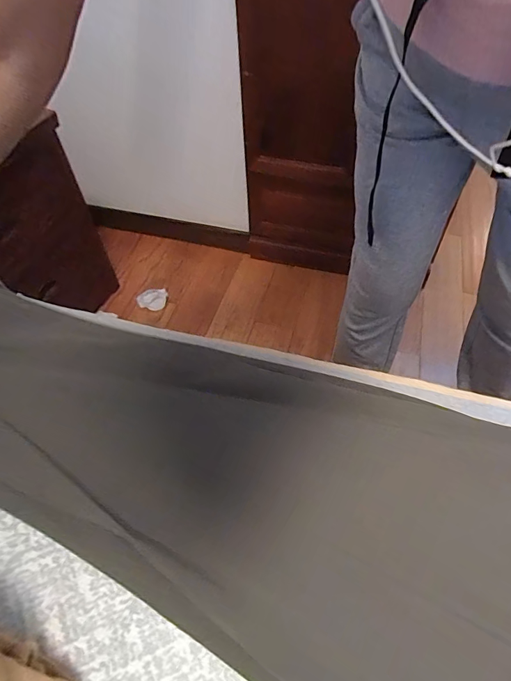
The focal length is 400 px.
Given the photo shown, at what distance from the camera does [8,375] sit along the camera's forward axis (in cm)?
49.3

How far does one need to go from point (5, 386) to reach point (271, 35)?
839 millimetres

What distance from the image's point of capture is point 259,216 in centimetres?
131.8

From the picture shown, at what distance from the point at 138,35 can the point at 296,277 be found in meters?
0.78

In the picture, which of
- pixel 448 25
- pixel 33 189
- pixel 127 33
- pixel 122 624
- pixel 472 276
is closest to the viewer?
pixel 122 624

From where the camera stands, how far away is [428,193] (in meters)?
0.55

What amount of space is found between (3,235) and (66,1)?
0.71m

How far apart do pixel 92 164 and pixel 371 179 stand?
824mm

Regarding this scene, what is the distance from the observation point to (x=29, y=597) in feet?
1.10

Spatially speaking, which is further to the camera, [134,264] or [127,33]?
[134,264]

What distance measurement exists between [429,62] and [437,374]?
0.87m

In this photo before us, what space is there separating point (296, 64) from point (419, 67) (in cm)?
56.8

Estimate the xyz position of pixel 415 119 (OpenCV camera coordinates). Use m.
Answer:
(0.200, -0.273, 0.489)

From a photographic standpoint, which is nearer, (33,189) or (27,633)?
(27,633)

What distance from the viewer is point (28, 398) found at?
0.49 m

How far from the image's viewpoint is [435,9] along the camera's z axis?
36.4 centimetres

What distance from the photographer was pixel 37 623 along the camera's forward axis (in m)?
0.32

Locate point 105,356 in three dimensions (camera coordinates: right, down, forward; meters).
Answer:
(-0.183, 0.020, 0.513)

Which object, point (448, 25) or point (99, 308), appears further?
point (99, 308)

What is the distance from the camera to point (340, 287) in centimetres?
127.4

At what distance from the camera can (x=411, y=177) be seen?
53.2 cm

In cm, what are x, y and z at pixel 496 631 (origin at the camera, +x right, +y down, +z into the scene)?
(18.9, 22.9, 28.8)

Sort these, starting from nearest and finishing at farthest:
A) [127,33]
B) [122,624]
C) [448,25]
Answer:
[122,624], [448,25], [127,33]
